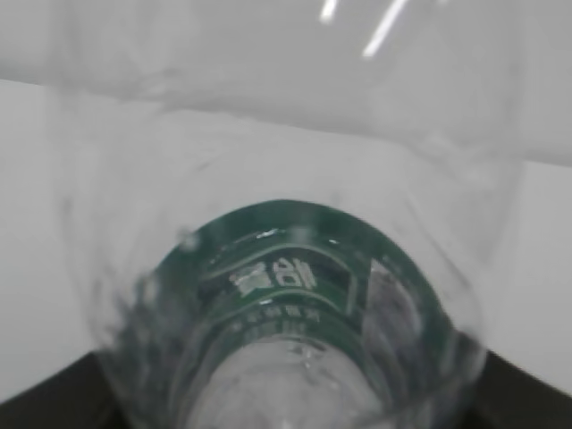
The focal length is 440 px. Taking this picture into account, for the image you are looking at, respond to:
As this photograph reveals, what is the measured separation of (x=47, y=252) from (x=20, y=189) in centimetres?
7.4

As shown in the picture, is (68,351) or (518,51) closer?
(68,351)

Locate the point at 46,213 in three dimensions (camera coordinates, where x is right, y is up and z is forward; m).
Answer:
(-0.150, -0.009, 0.275)

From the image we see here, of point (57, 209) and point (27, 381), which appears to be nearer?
point (27, 381)

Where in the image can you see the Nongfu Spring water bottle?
(295, 296)

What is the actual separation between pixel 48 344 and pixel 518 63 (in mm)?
378

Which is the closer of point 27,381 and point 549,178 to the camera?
point 27,381

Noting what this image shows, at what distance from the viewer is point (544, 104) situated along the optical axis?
37.7 cm

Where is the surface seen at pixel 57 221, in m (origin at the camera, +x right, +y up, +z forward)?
(-0.142, -0.014, 0.272)

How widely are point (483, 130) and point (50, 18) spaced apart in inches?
15.70

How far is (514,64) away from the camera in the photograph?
0.359 meters

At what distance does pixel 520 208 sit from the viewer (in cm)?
31.6

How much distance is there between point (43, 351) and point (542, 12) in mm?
395

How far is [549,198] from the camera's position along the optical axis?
0.330 m

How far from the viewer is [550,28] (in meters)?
0.342

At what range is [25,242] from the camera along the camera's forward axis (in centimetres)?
25.1

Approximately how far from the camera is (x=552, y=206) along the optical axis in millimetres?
322

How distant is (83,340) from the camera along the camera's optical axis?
0.202m
